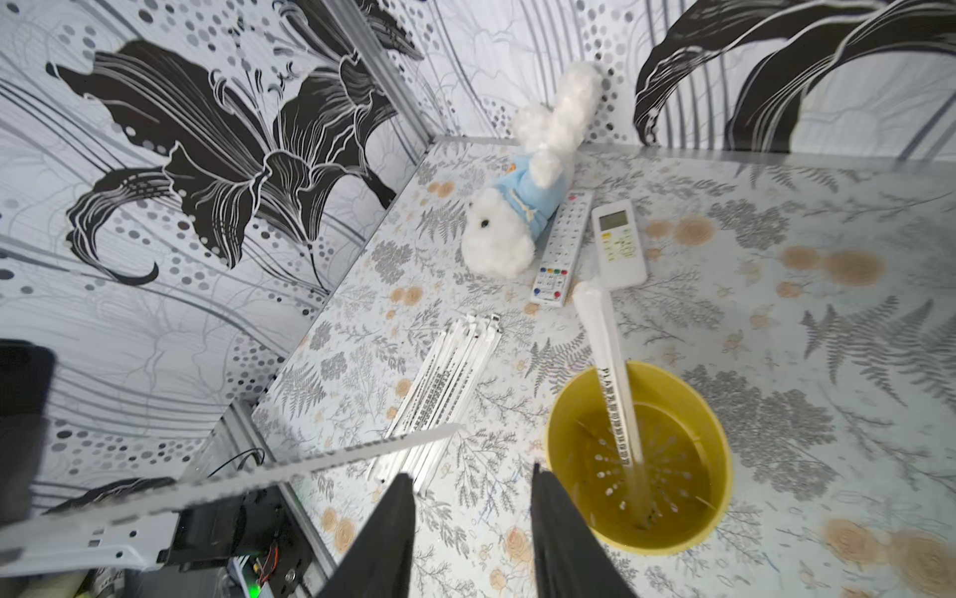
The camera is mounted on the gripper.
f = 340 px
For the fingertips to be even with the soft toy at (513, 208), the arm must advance 41.2 cm.
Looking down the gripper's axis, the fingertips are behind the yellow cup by 16.0 cm.
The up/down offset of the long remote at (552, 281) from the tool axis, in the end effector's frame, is 10.2 cm down.
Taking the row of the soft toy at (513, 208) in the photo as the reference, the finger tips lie below it.
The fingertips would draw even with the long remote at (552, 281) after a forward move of 37.1 cm.
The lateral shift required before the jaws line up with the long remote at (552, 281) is 10.8 cm right.
